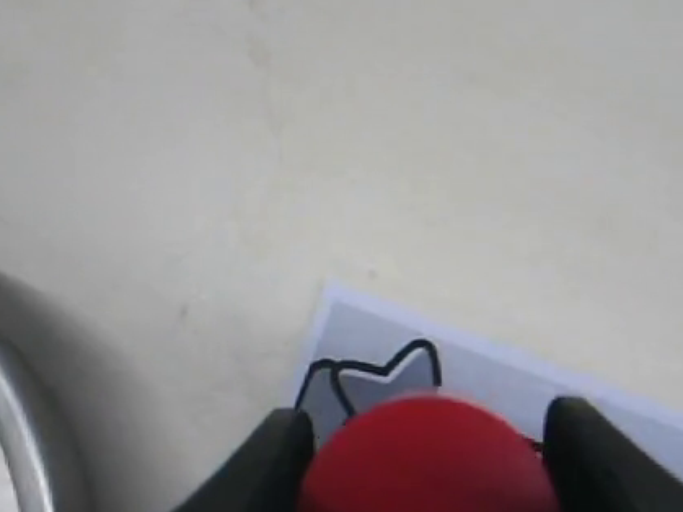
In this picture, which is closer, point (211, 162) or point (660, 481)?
point (660, 481)

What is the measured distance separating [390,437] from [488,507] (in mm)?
14

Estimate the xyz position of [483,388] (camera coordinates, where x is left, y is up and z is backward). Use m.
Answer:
(-0.036, -0.034, -0.202)

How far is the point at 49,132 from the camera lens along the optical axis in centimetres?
23.0

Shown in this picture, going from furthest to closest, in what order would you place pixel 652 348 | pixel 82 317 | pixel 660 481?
pixel 82 317, pixel 652 348, pixel 660 481

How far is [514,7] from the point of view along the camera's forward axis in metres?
0.217

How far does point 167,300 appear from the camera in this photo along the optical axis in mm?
218

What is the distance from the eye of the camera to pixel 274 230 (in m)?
0.217

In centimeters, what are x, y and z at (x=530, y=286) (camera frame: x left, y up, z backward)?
(-4.9, -0.8, -20.5)

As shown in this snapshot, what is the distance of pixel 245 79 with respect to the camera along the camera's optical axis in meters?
0.225

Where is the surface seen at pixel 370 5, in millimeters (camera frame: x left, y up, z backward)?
(-8, 69, -223)

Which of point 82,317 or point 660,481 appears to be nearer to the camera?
point 660,481

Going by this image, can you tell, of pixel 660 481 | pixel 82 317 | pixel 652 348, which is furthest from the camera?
pixel 82 317

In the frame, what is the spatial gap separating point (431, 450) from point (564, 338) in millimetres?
114

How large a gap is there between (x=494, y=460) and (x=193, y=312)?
0.133 metres

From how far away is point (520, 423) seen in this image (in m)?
0.200

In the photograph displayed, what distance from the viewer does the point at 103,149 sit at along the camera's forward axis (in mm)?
227

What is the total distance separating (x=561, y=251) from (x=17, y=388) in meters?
0.131

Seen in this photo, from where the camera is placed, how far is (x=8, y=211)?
22.8 centimetres

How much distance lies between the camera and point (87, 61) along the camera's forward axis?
0.232 m

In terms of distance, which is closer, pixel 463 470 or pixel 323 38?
pixel 463 470

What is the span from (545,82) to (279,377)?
105 millimetres

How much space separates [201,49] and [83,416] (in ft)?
0.341
